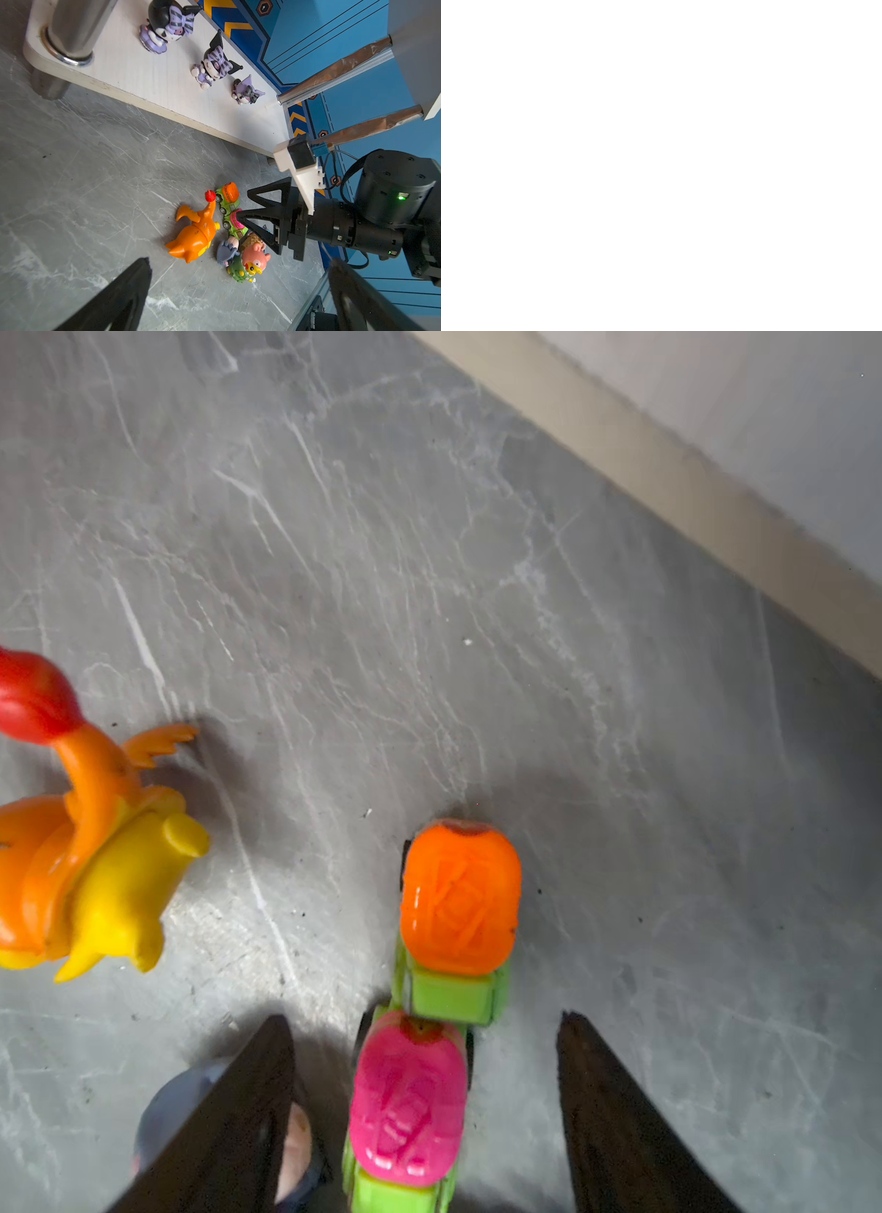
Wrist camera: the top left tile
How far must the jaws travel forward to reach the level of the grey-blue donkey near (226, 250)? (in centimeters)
That'd be 13.3 cm.
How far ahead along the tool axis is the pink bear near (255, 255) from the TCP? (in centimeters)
Around 13.4 cm to go.
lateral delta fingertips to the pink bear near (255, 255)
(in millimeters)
That's 27 mm right.
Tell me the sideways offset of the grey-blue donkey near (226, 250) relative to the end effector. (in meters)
Roughly 0.017 m left for the grey-blue donkey near (226, 250).
